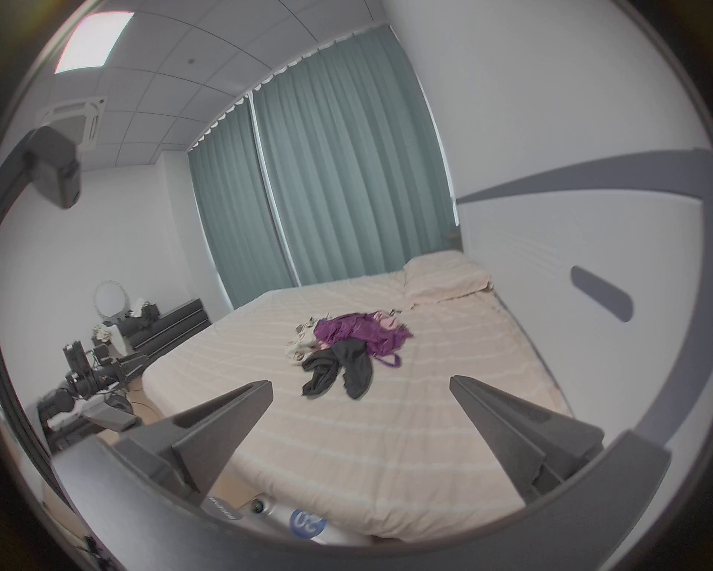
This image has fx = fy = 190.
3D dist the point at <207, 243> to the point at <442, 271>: 330 cm.
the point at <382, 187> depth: 162 cm.
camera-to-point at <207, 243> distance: 257 cm.
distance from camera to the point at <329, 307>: 115 cm.
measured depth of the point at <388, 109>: 132 cm.
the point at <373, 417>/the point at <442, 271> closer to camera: The point at <373, 417>.
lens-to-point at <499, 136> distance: 38 cm.
